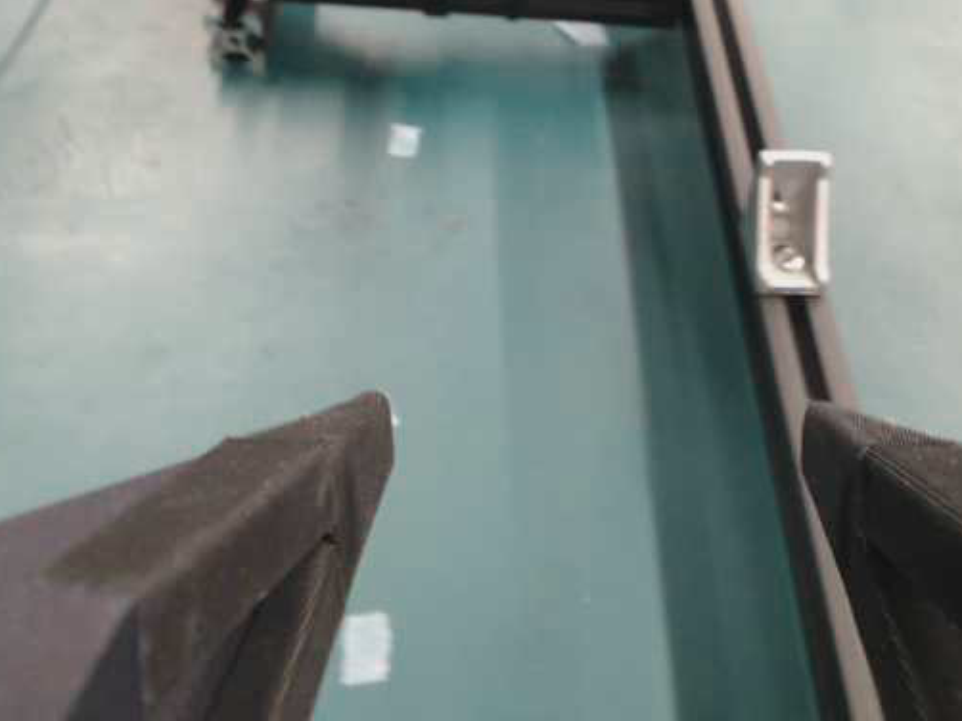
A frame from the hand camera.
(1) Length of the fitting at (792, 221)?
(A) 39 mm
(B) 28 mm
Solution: A
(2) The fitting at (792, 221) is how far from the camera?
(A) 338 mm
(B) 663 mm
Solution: A
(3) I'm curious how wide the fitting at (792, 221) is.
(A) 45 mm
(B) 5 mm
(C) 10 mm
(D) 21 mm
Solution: D
